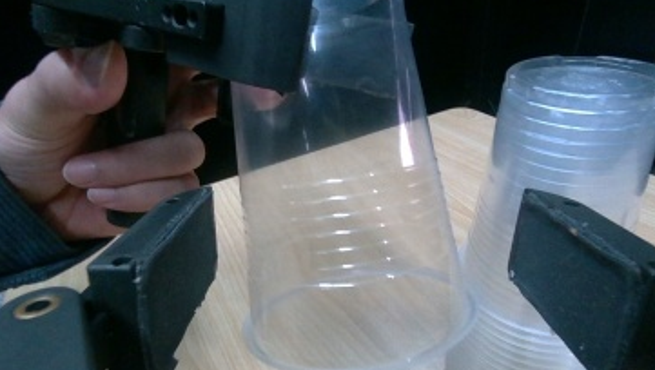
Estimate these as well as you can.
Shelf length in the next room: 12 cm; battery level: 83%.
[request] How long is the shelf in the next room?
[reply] The shelf in the next room is 12 cm long.
[request] I'm wondering how far pixel (x=594, y=4) is from the held cup at (x=349, y=202). Give it in inches. Number only.
[reply] 53.8
[request] am i right that pixel (x=594, y=97) is further from camera than pixel (x=278, y=4)
[reply] yes
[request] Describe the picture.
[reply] A hand works a black gripper device at an upside-down clear plastic cup on a light wooden table, with a stack of similar cups to the right and black gripper jaws in the foreground.
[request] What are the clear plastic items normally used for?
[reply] They are normally used for holding drinks.
[request] Tell me the distance between the camera and the held cup at (x=349, y=202). Give it in inches. Number only.
[reply] 4.0
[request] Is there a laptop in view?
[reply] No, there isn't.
